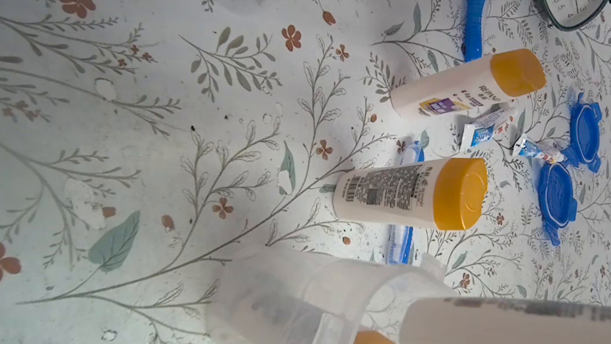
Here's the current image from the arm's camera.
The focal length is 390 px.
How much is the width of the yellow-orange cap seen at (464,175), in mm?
29 mm, roughly.
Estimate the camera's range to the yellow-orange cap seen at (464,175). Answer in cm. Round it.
Close to 21 cm.
